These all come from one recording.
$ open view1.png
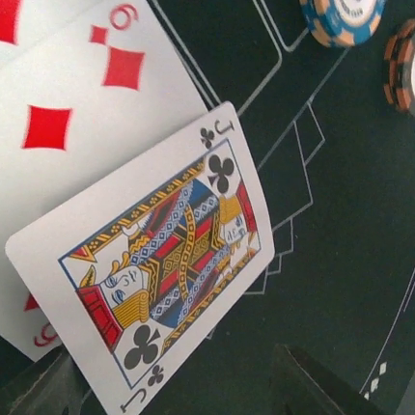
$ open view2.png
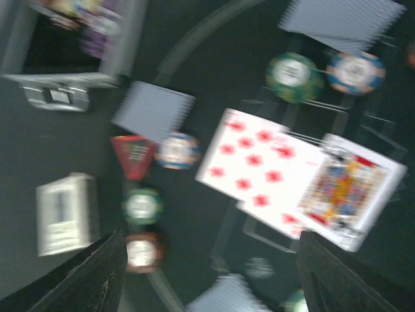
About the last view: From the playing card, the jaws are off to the left as seen in the photo.
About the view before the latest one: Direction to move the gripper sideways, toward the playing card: left.
